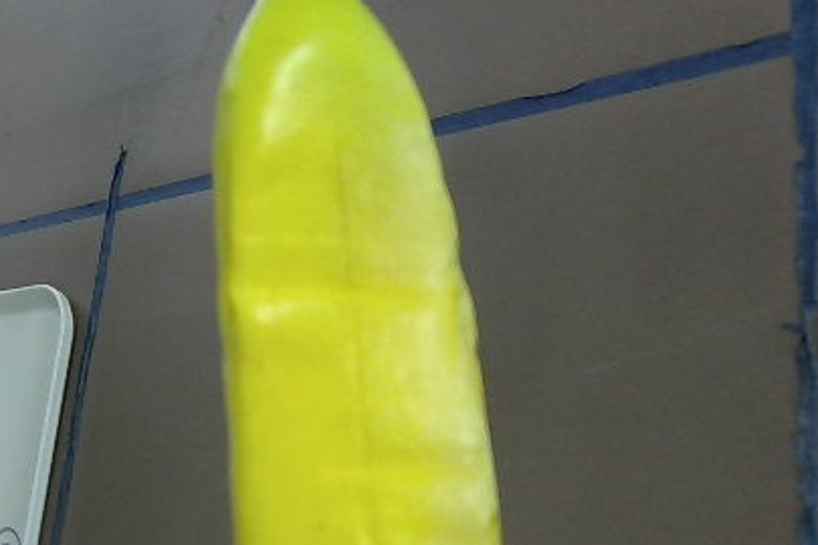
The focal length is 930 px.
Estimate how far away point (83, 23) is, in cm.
67.9
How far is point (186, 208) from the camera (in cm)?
55.2
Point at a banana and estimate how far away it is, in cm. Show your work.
Pixel: (362, 479)
Opposite edges: (228, 416), (481, 392)
Apparent span = sqrt((481 - 228)**2 + (416 - 392)**2) = 254 px
Real span ~ 3.3 cm
Distance = focal length * real span / apparent span = 930 * 3.3 / 254 = 12.1 cm
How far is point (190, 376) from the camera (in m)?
0.513
